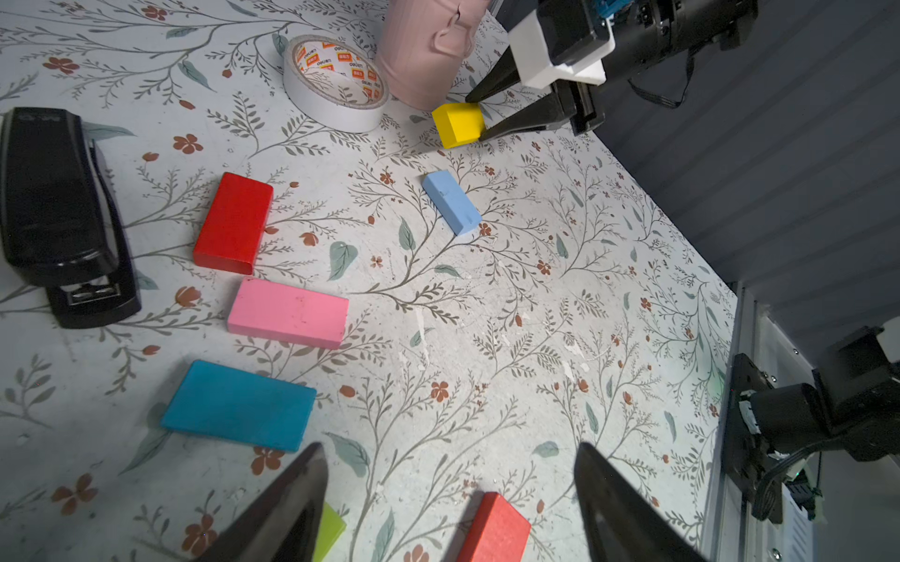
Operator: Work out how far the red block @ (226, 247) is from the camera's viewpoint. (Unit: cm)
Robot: approx. 18.4 cm
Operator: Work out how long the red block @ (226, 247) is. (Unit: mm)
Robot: approx. 61 mm
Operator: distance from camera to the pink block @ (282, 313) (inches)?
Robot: approx. 7.2 in
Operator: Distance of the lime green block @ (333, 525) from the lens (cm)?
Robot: approx. 14.9 cm
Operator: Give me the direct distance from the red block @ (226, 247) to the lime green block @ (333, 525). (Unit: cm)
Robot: approx. 15.2 cm
